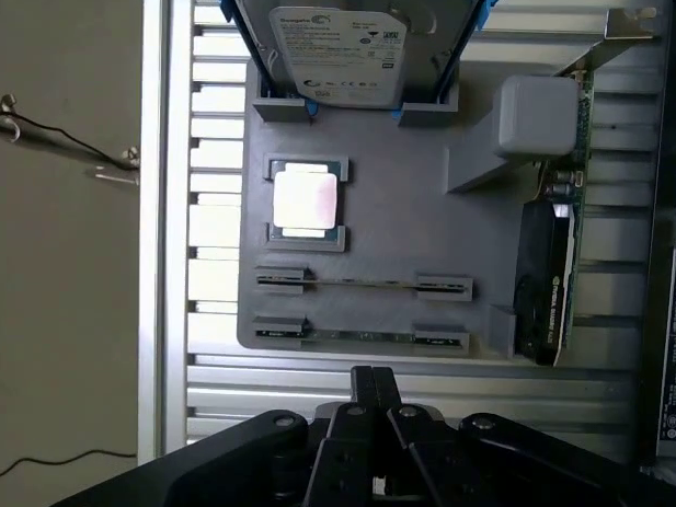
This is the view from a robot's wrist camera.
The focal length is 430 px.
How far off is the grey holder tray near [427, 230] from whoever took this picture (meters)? 0.302 m
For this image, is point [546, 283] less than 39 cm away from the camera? yes
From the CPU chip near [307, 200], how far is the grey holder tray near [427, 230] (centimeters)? 8.6 cm
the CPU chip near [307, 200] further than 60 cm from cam no
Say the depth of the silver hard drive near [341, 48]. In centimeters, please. 21.3 cm
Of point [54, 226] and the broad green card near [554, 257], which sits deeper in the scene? point [54, 226]
